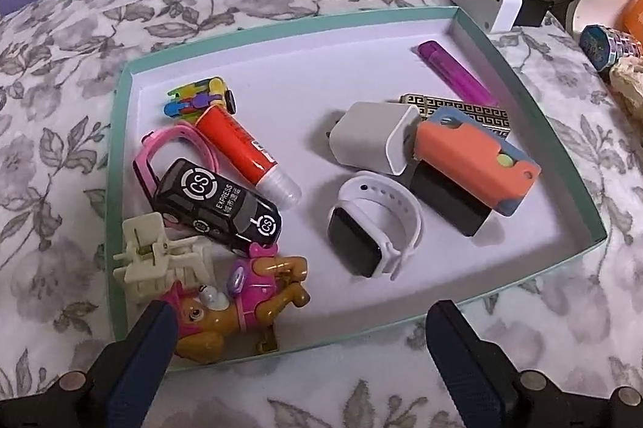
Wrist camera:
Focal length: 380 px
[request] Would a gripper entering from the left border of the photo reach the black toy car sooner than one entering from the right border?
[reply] Yes
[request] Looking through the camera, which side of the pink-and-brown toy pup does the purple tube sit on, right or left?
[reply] Right
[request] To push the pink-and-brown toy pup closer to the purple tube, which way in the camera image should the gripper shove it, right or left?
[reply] Right
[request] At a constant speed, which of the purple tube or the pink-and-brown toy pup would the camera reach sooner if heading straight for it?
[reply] The pink-and-brown toy pup
